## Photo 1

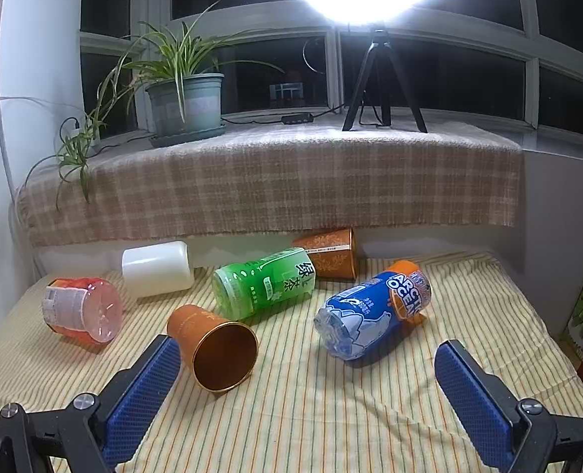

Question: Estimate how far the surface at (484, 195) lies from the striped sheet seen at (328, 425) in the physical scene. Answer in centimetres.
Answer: 40.4 cm

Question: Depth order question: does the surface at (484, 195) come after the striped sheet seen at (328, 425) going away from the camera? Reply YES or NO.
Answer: YES

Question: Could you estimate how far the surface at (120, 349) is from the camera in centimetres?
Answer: 33.4 cm

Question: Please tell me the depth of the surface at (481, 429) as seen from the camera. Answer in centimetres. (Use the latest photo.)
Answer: 6.2 cm

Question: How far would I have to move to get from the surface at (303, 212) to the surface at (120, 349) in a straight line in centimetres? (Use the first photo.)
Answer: 32.1 cm

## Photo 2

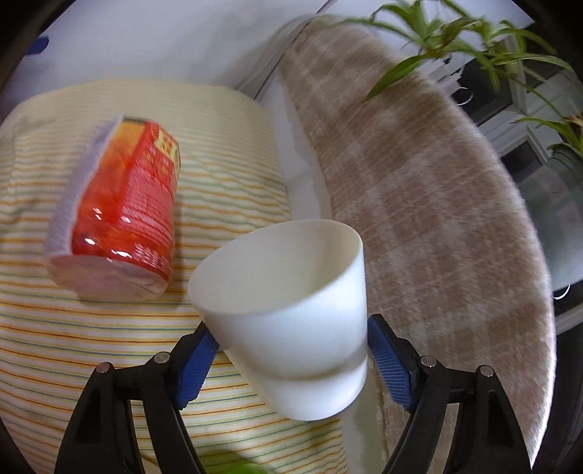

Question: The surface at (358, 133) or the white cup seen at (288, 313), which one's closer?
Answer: The white cup seen at (288, 313)

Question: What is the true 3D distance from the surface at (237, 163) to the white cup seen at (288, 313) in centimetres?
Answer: 21.2 cm

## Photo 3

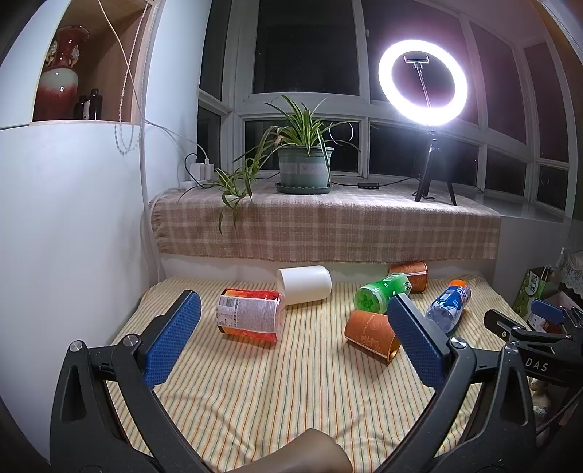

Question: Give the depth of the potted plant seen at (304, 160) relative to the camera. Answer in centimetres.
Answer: 54.2 cm

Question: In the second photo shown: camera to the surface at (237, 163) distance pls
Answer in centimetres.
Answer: 23.3 cm

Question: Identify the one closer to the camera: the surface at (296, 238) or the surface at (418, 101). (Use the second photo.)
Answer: The surface at (296, 238)

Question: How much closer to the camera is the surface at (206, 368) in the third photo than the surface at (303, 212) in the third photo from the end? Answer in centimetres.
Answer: 17.7 cm

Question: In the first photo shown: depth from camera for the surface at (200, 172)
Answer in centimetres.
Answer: 43.5 cm

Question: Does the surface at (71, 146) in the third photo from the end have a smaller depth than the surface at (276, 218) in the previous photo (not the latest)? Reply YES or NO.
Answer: NO

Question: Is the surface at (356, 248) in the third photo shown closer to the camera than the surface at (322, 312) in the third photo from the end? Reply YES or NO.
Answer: NO

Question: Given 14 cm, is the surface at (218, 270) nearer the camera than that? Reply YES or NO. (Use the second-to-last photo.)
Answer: YES

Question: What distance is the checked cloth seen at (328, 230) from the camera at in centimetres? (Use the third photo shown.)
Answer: 48.6 cm

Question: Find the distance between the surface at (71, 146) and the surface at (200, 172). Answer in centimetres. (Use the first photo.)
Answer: 24.7 cm

